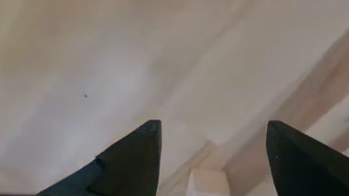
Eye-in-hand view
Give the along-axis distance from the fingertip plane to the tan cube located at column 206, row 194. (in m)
0.101 m

